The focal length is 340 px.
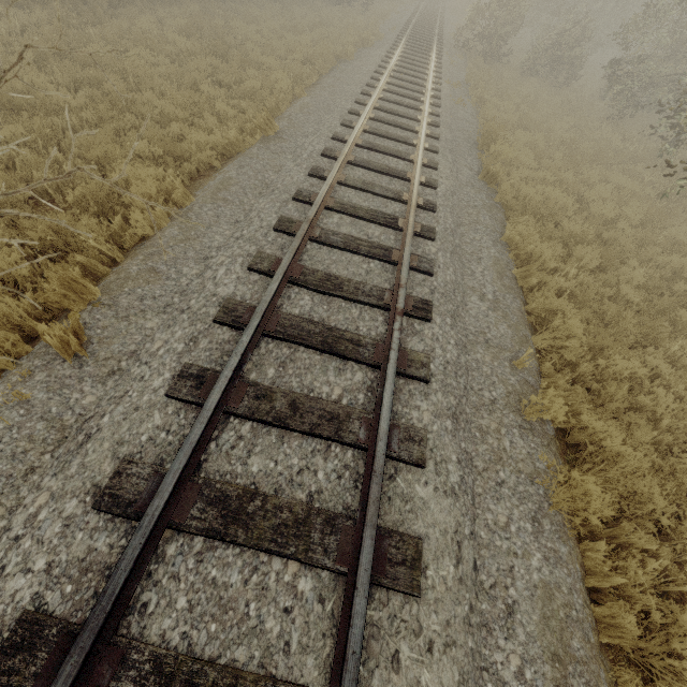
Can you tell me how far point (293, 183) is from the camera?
20.2ft

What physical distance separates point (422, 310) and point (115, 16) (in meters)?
16.6

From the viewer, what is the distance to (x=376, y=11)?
22.6 meters

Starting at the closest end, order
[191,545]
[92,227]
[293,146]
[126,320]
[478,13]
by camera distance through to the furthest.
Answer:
[191,545], [126,320], [92,227], [293,146], [478,13]

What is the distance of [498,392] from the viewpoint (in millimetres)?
4191

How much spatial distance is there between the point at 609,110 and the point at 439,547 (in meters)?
25.3

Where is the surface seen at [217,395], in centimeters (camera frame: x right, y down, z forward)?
(-112, 46, 304)

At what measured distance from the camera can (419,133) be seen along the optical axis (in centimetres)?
888

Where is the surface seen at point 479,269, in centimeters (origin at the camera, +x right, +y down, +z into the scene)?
(230, -125, 582)

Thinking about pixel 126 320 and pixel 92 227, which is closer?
pixel 126 320

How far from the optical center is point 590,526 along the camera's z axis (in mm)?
3637

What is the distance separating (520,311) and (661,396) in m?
2.18

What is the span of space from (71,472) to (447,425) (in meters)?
3.35

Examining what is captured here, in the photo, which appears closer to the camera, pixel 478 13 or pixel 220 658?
pixel 220 658

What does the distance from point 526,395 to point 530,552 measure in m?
1.82

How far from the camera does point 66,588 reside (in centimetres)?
223

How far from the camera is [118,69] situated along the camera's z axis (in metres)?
8.46

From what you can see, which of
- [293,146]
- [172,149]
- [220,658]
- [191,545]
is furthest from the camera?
[293,146]

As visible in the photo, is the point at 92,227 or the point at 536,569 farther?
the point at 92,227

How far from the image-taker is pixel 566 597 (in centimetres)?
294

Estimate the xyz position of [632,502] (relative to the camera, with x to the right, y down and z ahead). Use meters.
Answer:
(3.11, 1.71, 3.69)

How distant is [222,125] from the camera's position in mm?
8023

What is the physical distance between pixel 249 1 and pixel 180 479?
24744mm
